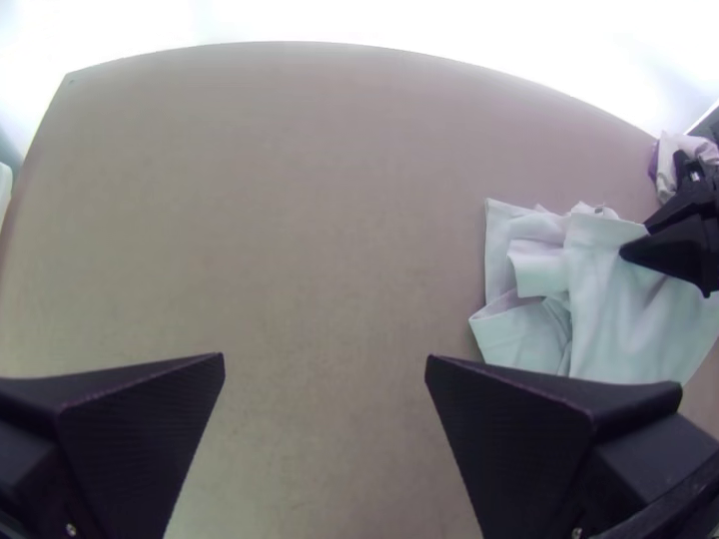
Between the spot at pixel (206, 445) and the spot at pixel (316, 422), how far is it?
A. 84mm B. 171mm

A

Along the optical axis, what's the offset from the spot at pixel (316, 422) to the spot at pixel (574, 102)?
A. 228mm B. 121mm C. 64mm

A

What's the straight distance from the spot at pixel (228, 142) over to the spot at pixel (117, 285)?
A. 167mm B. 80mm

A

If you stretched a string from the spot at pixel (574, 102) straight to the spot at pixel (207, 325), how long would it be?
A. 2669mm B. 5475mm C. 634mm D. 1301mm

C

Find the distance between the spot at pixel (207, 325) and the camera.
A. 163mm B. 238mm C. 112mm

B

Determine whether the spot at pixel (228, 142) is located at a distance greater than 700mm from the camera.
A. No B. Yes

A

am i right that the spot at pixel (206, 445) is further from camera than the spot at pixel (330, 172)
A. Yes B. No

B

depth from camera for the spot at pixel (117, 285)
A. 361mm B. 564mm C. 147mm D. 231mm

D

